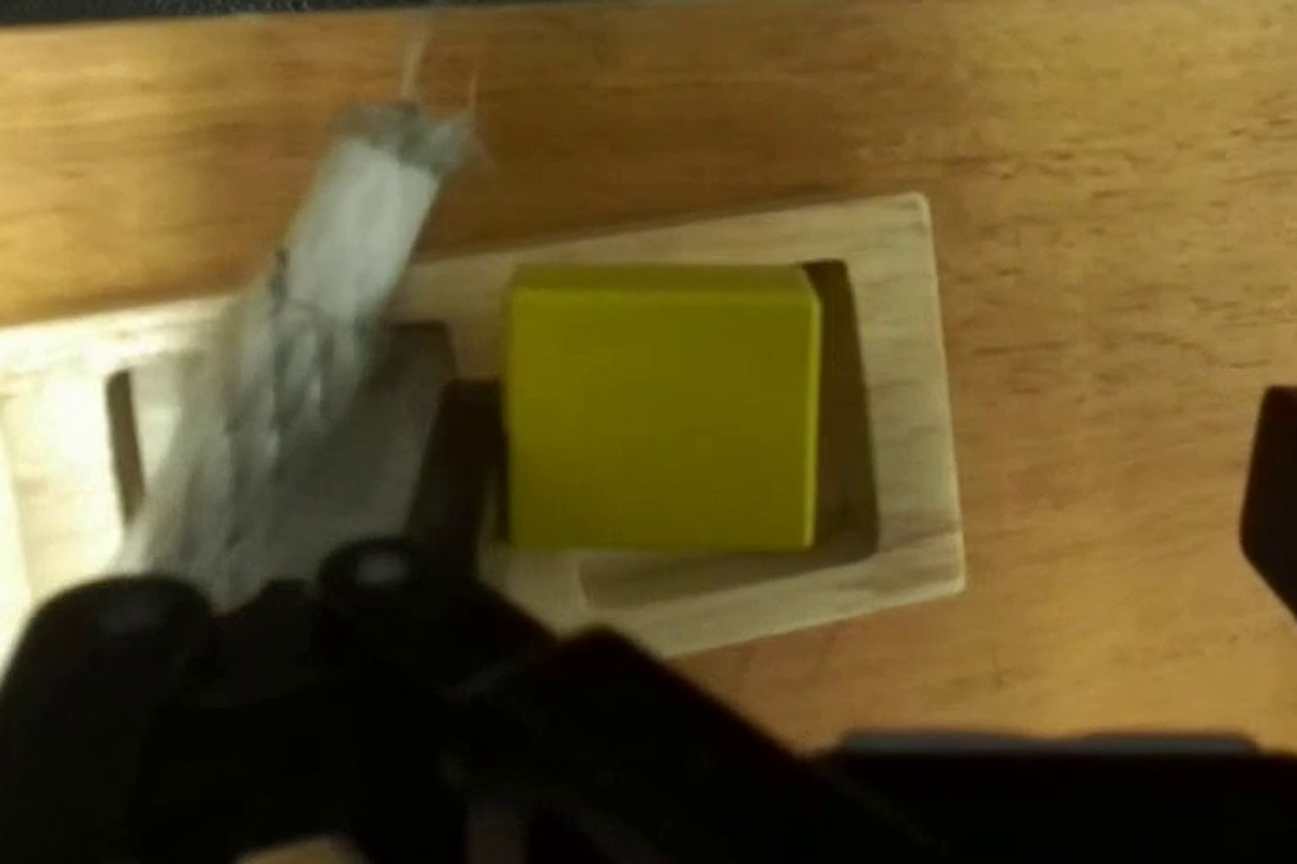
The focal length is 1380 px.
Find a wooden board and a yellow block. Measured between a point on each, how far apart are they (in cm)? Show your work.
Wooden board: at (904, 317), depth ≈ 17.5 cm
Yellow block: at (659, 413), depth ≈ 13.8 cm
Difference across the image ≈ 3.3 cm
Depth difference = 17.5 - 13.8 = 3.7 cm
Distance = √(difference across the image² + depth difference²) = √(3.3² + 3.7²) = 5.0 cm
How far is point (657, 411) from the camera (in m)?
0.138
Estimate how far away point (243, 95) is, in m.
0.170
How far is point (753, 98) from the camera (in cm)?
18.4
